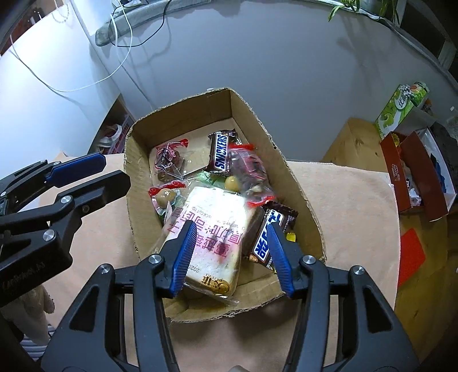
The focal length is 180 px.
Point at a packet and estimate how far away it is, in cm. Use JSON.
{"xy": [247, 167], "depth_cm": 20.4}
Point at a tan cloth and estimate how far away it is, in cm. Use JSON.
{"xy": [108, 227], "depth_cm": 22.7}
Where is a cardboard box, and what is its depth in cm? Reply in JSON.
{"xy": [258, 287], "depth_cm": 16.0}
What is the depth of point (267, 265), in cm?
16.9
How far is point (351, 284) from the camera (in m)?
0.06
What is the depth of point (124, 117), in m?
0.69
